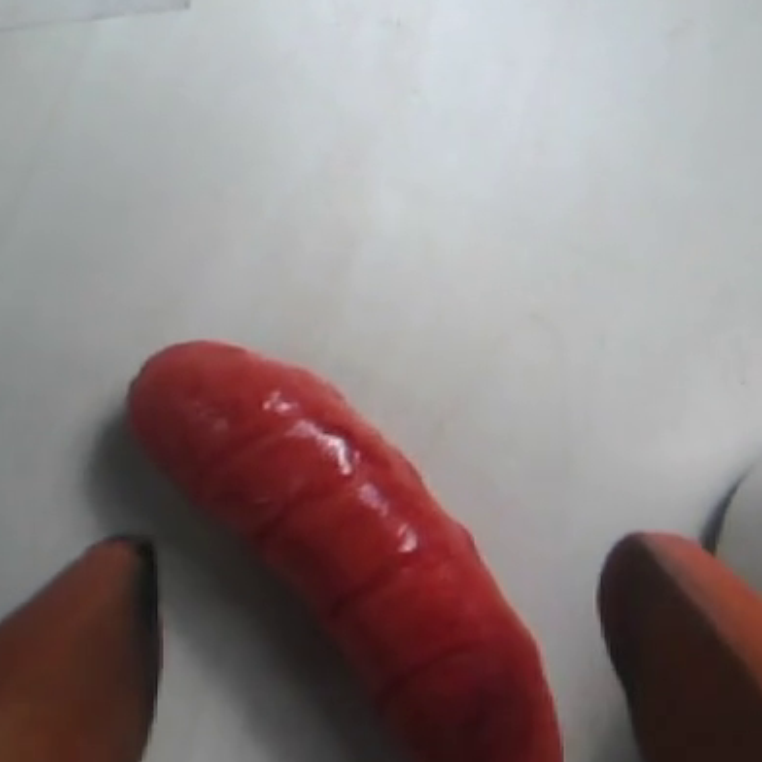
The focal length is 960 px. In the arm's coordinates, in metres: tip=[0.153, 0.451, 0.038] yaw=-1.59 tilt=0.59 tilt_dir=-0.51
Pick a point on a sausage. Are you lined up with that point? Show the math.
Sausage: at (257, 438)
Where the gripper would land: (353, 587)
Gap right in the image ≈ -0.014 m
Gap up in the image ≈ 0.022 m
Image right, in the arm's axes = (cos(yaw), sin(yaw)) = (cos(-1.59), sin(-1.59)) = (-0.019, -1.000)
Image up, in the arm's axes = (-sin(yaw), cos(yaw)) = (1.000, -0.019)
Move = gap right · image right + gap up · image up = -0.014 · (-0.019, -1.000) + 0.022 · (1.000, -0.019) = (0.022, 0.014) m
Goal = tip + move = (0.153, 0.451) + (0.022, 0.014) = (0.175, 0.465) m
Distance to move = √(0.022² + 0.014²) = 0.026 m
Lined up (within 0.02 m)? 0.026 ≥ 0.02, so no
